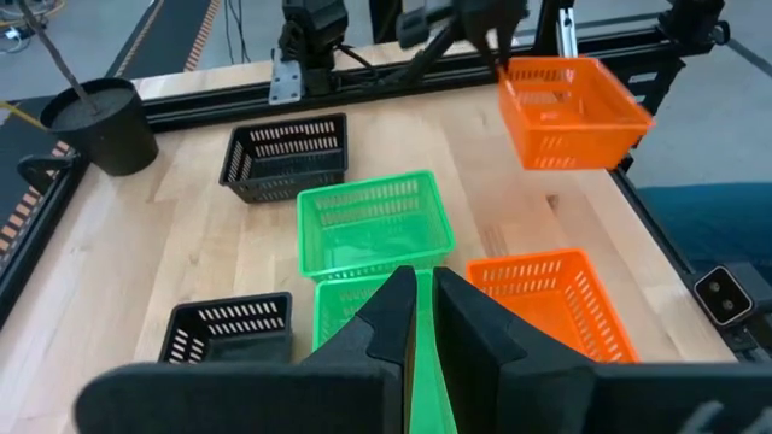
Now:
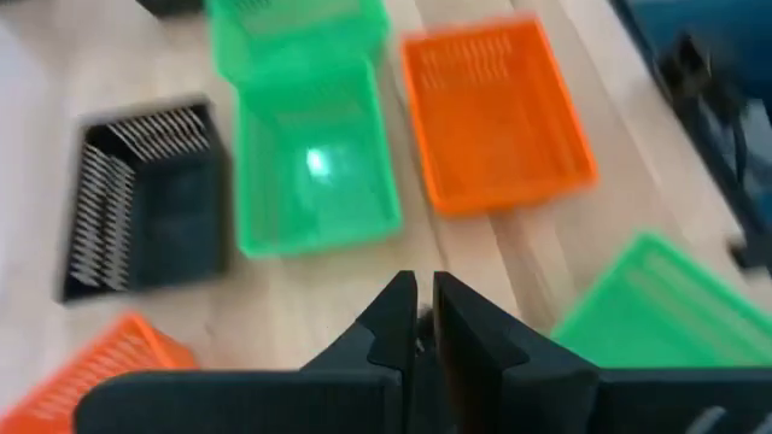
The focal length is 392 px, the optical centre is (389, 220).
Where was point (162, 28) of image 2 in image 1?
[247, 211]
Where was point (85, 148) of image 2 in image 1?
[176, 331]
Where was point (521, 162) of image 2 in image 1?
hidden
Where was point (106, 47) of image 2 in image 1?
[199, 224]
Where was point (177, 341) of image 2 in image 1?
out of view
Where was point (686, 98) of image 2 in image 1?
[731, 328]
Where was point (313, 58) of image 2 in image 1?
[377, 251]
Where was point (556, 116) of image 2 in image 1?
[609, 342]
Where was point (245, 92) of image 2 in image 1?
[323, 292]
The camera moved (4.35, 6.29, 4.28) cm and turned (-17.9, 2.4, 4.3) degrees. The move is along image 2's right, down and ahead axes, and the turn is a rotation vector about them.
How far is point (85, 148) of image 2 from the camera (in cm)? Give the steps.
Same point in image 1: (176, 331)
Lens distortion: small
With the camera's turn undone = (176, 331) rotated by (17.9, -2.4, -4.3) degrees = (168, 223)
Disparity in x = 168 − 85 = 83 px
Pixels from centre = 168 − 389 = -221 px
Depth = (focal length × move right − pixels from centre × move ahead) ÷ disparity = (392 × 4.35 − (-221) × 4.28) ÷ 83 = (1705.2 − (-945.88)) ÷ 83 = 2651.08 ÷ 83 = 31.9 cm
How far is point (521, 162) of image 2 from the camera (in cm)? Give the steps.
Same point in image 1: hidden, so can't triangulate
Depth ≈ 33.1 cm
